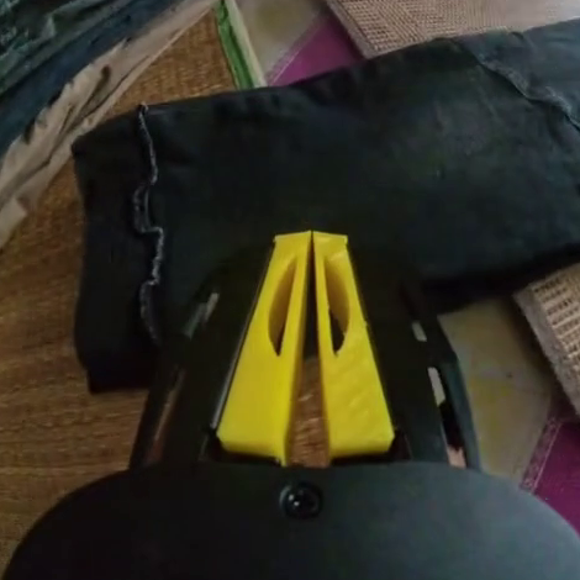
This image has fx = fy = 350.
point 201,267 range from camera:
17.6 centimetres
more distant: point 143,235 or point 231,493:
point 143,235
closest between point 356,110 and point 559,3:
point 356,110
